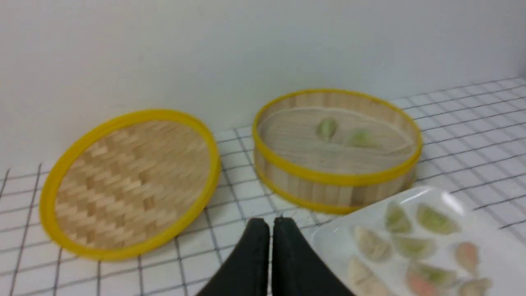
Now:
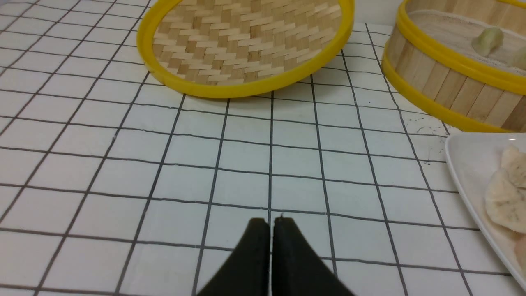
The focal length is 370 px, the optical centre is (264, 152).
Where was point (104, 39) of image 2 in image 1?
[9, 226]
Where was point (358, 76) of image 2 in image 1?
[239, 187]
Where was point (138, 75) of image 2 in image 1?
[52, 255]
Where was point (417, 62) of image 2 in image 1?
[277, 172]
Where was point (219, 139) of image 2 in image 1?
[139, 295]
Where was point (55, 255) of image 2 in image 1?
out of view
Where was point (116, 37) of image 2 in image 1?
[19, 220]
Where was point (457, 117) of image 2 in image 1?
[317, 206]
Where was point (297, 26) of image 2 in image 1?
[178, 165]
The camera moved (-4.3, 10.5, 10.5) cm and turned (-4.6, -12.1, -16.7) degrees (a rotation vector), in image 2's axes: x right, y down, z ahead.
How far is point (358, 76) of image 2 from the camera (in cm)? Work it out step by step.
Match in image 1: (239, 187)
Lens distortion: small
Without the rotation = (239, 187) rotated by (4.6, 12.1, 16.7) degrees = (312, 160)
Shift in y = 160 - 76 = 84 px
Pixels from centre = 160 - 152 = 8 px
Depth = (focal length * move down - pixels from centre * move ahead) / shift = (370 * 10.5 - 8 * 10.5) / 84 = (3885 - 84) / 84 = 3801 / 84 = 45.2 cm
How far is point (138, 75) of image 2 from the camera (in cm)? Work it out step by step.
Match in image 1: (52, 255)
Lens distortion: small
Without the rotation = (52, 255) rotated by (4.6, 12.1, 16.7) degrees = (133, 168)
Shift in y = 168 - 75 = 93 px
Pixels from centre = 168 - 152 = 16 px
Depth = (focal length * move down - pixels from centre * move ahead) / shift = (370 * 10.5 - 16 * 10.5) / 93 = (3885 - 168) / 93 = 3717 / 93 = 40.0 cm
